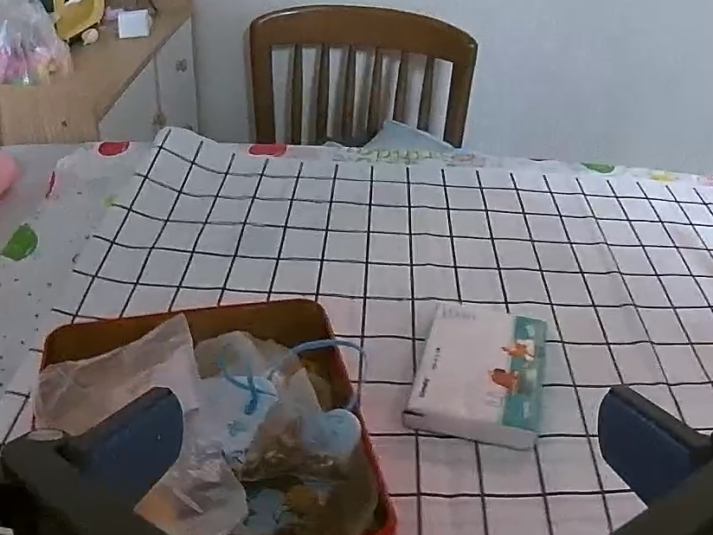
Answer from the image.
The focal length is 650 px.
**Question:** Which way, left or right, should you tell someone standing in front of the camera and facing it to turn so the tissue pack is straight ahead?
**Answer:** Left.

**Question:** To reach the tissue pack from the image centre, should the gripper move away from or towards the image's left edge?
**Answer:** Away from.

